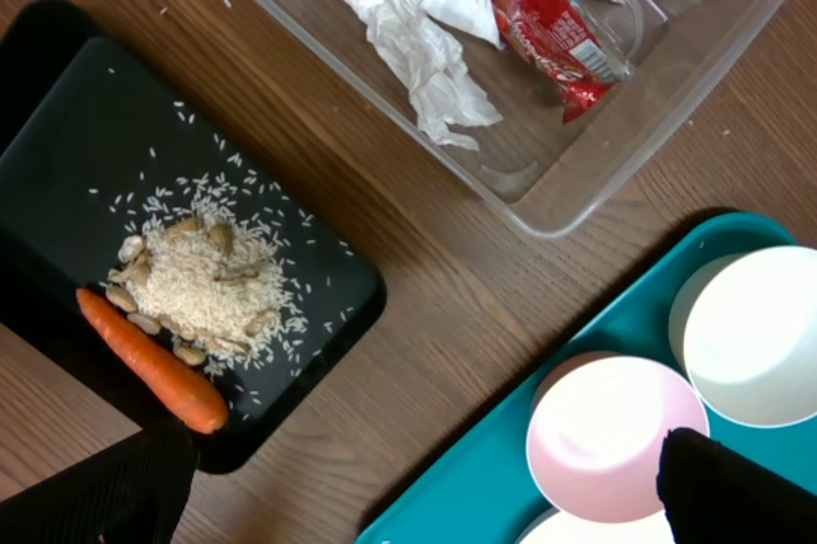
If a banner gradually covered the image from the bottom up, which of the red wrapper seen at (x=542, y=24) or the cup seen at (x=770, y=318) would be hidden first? The cup.
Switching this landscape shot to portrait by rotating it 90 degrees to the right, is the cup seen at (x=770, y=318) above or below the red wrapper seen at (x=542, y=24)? Below.
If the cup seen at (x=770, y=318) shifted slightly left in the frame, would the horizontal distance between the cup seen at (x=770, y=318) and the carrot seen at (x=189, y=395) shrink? Yes.
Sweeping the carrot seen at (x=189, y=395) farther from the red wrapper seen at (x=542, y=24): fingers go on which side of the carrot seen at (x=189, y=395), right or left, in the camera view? Right.
